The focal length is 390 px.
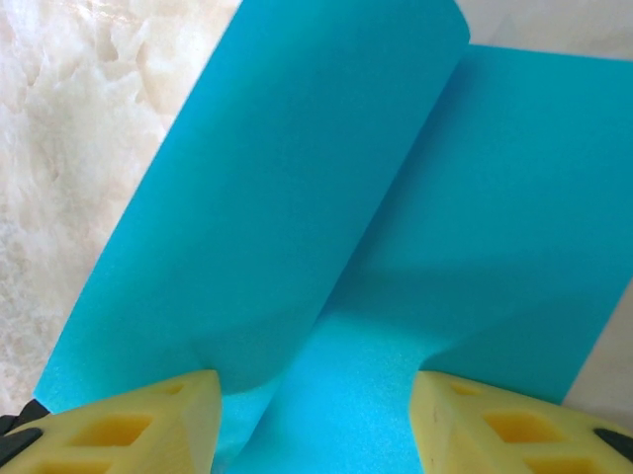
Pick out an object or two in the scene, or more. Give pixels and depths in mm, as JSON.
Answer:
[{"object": "paper", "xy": [297, 178], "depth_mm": 76}]

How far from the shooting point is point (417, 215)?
79 mm

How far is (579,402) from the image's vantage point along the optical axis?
0.072 meters

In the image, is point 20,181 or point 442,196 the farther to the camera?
point 20,181

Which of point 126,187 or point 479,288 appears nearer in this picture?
point 479,288

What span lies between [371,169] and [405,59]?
0.067ft

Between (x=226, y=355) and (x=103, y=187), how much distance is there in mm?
116

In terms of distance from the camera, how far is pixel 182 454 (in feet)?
0.226

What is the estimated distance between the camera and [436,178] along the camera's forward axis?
75mm

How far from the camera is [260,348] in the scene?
8.8 centimetres

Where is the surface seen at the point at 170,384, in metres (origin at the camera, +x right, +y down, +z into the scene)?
(-0.030, 0.030, 0.081)

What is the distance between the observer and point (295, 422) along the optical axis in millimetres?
113

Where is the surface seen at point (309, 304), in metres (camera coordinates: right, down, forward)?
(-0.002, 0.014, 0.087)

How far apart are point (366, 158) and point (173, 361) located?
5.9 cm

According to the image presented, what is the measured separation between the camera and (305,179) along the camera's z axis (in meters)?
0.076

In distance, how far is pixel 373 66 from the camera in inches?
2.76

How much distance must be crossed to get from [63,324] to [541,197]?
0.269 metres

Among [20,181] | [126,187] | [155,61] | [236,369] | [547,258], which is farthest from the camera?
[20,181]
